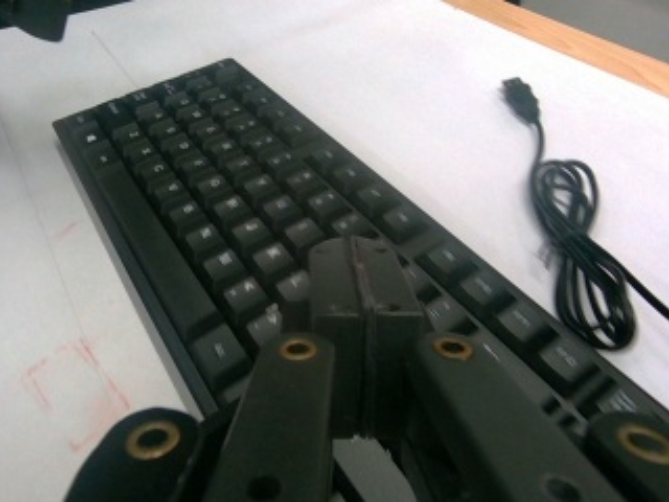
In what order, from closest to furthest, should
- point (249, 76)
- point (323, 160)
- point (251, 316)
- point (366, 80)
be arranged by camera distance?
1. point (251, 316)
2. point (323, 160)
3. point (249, 76)
4. point (366, 80)

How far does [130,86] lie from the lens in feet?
1.056

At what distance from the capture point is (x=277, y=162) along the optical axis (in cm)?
23.2

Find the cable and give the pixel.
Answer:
[586,260]

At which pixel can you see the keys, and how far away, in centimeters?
(210, 157), 24.2 centimeters

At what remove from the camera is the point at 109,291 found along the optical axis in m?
0.202

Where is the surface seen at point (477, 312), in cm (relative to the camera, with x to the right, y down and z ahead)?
(5.4, 2.4, 17.7)

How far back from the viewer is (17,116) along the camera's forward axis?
294mm

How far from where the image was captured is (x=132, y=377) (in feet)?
0.575

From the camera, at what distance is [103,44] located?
1.192ft

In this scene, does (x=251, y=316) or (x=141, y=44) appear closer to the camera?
(x=251, y=316)

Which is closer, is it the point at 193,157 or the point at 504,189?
the point at 193,157

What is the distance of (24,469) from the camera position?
151mm

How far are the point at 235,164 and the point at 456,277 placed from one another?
12.3 centimetres

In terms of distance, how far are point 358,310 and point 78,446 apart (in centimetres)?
13.7

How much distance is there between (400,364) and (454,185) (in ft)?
0.638

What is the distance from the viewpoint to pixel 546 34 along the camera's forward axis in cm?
41.1

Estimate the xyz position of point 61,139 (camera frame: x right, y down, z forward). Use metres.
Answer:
(-0.160, -0.066, 0.256)
